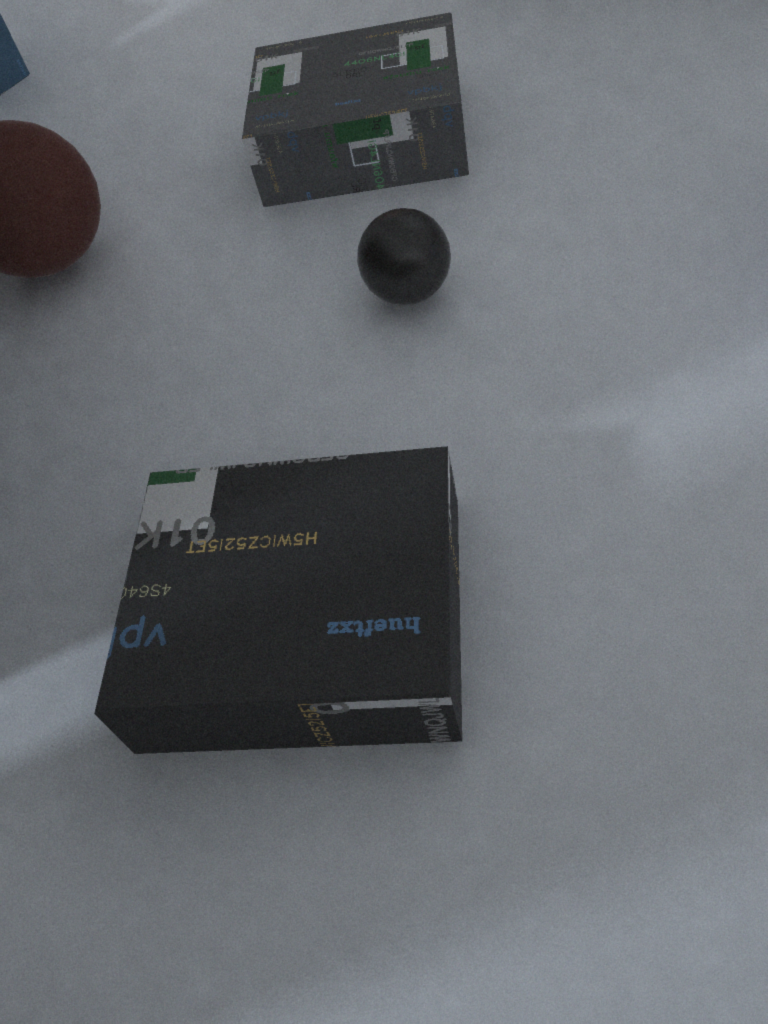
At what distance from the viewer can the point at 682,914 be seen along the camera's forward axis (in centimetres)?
19.7

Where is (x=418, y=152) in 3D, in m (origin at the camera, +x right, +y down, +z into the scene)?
(0.013, -0.137, 0.356)

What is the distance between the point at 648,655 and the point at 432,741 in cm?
5.8

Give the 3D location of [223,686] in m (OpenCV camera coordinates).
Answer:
(-0.037, 0.041, 0.218)

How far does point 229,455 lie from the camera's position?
0.298 meters

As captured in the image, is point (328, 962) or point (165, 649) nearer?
point (328, 962)

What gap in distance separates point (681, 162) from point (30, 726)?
29.3 centimetres

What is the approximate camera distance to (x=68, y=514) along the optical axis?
0.966 feet

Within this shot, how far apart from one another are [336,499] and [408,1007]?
0.391 ft

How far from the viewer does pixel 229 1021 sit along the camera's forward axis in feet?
0.654

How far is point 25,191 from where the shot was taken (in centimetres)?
33.0

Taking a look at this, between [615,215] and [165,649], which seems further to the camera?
[615,215]

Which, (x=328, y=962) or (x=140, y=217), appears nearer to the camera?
(x=328, y=962)

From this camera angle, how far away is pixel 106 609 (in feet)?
0.886

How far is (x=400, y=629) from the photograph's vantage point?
21.9 centimetres

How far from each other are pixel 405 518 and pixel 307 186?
0.612ft

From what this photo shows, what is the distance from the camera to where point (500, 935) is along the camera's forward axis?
0.200 m
